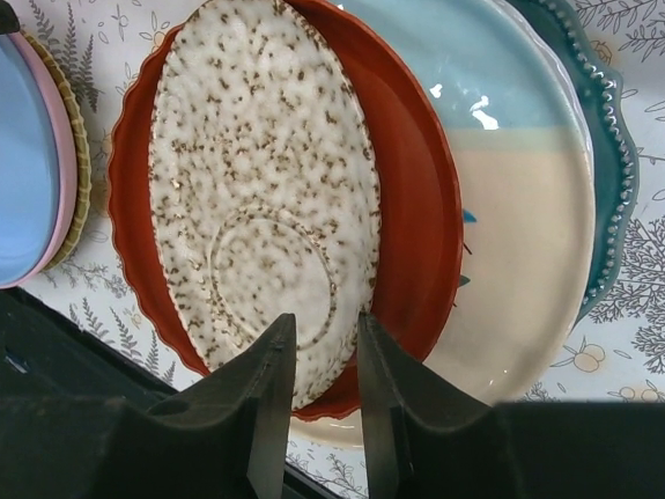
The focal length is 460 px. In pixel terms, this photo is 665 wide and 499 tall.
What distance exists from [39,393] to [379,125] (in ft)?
1.375

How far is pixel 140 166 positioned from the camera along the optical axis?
219 millimetres

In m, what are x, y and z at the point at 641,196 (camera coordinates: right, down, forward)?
(0.133, -0.023, 0.196)

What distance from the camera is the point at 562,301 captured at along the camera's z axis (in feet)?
0.526

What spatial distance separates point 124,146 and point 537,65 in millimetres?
177

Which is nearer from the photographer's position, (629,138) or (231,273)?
(629,138)

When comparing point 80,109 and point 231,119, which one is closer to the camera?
point 231,119

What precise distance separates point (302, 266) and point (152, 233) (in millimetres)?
86

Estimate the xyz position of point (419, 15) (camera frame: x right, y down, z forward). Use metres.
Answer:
(0.031, -0.083, 0.163)

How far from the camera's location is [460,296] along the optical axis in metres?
0.178

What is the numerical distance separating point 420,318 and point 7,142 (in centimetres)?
30.9

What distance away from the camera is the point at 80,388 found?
38.5 cm

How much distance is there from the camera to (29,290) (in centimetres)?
38.5

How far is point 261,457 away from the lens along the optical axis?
0.077 meters

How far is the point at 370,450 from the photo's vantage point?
0.321 ft

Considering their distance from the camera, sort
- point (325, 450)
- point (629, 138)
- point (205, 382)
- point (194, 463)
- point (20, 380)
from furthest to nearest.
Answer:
point (20, 380) > point (325, 450) > point (629, 138) > point (205, 382) > point (194, 463)

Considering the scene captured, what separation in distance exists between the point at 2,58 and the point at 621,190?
0.347m

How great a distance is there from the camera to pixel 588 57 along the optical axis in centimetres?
17.4

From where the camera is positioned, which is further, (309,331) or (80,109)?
(80,109)

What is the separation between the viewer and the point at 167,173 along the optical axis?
211 mm

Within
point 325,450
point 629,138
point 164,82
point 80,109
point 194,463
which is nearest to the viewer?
point 194,463

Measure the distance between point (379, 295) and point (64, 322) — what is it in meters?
0.320

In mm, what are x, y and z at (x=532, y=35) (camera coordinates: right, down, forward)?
(66, -71, 152)
